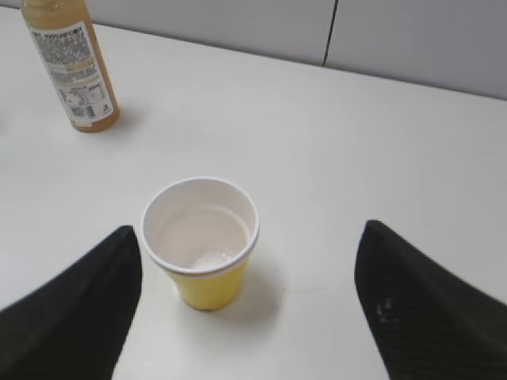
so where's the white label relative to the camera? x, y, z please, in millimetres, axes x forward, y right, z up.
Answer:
331, -159, 106
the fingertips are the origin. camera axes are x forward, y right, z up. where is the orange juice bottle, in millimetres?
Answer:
196, -156, 146
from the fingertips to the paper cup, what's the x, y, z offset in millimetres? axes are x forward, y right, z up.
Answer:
168, -40, -12
